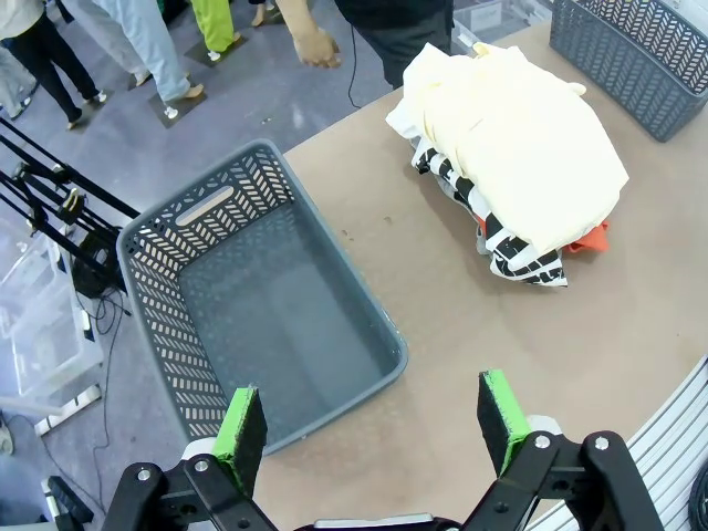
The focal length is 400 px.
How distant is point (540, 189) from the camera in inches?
13.98

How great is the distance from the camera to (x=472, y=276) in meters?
0.47

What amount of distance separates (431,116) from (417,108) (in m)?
0.03

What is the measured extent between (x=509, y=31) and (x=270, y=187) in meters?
1.99

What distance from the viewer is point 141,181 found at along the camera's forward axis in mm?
1817

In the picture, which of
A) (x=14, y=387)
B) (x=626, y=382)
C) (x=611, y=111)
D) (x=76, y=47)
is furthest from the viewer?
(x=76, y=47)

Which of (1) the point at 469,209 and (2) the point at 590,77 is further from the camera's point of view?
(2) the point at 590,77

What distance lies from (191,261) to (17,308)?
76.07 inches

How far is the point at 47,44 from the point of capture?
5.397ft

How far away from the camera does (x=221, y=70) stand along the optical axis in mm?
2032

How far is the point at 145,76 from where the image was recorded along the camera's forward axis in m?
2.15

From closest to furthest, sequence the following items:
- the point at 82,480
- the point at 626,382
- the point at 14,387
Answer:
the point at 626,382, the point at 82,480, the point at 14,387

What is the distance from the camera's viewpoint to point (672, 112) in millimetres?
422

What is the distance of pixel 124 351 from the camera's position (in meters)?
1.48

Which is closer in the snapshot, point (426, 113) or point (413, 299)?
point (426, 113)

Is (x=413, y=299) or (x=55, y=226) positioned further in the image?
(x=55, y=226)

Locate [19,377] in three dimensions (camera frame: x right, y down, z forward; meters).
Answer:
(-1.562, 0.523, 1.354)

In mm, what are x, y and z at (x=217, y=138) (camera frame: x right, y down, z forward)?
(-658, -620, 1814)

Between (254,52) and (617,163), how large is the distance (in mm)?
2191

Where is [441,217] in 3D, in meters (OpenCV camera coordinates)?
(0.114, -0.063, 0.503)

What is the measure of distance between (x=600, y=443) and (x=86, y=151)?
2705mm

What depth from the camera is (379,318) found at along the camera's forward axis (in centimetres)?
36.0

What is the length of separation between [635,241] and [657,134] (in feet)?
0.68
